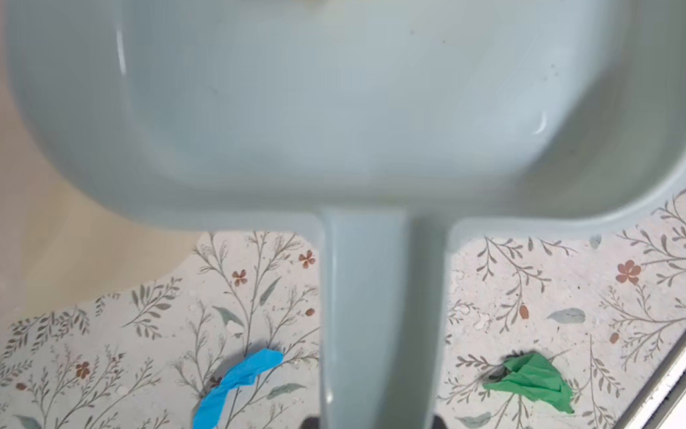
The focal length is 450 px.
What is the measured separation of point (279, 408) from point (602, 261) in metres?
0.292

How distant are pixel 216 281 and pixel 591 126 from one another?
1.201ft

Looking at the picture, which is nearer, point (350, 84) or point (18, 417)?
point (350, 84)

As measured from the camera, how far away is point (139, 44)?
0.304ft

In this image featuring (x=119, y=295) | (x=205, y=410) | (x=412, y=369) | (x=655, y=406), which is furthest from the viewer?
(x=119, y=295)

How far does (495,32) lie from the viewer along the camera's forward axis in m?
0.094

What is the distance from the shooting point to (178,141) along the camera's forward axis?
0.094 meters

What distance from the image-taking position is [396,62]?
0.314 feet

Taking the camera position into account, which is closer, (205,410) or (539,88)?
(539,88)

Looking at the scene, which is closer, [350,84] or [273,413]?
[350,84]

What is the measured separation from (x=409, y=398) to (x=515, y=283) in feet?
1.028

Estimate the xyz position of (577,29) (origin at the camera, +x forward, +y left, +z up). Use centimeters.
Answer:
(9.3, -5.2, 3.8)

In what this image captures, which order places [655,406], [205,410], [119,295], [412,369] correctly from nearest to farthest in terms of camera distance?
1. [412,369]
2. [655,406]
3. [205,410]
4. [119,295]

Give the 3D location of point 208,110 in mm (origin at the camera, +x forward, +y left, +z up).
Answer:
(95, 28, 21)

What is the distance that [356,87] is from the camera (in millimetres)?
96

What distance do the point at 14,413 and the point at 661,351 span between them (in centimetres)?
56.5

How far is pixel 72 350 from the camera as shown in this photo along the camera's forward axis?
43.5cm

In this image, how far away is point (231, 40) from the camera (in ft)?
0.314

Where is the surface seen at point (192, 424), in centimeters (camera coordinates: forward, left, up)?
(40.9, 12.9, -16.9)

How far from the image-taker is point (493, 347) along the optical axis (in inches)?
14.32

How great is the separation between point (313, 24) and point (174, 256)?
32.5 centimetres

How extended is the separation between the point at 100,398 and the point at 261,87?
42.7 cm

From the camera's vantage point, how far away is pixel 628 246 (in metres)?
0.346
